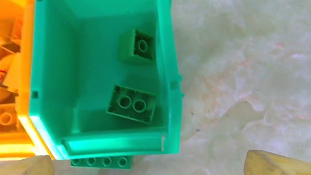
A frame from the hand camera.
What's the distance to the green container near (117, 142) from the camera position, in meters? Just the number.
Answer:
0.187
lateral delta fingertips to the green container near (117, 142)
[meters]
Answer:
left: 0.026
